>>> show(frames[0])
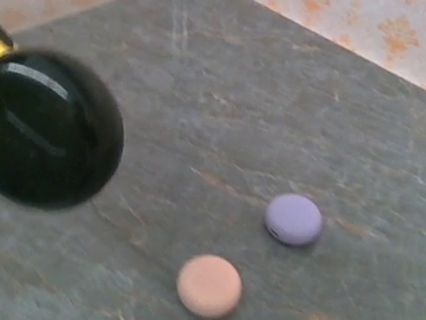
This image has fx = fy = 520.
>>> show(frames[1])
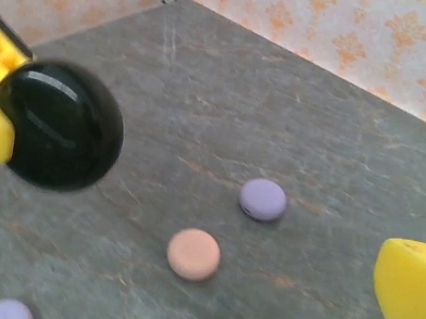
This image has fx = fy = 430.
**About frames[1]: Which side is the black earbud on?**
Left.

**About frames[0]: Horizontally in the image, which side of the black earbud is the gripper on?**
Right.

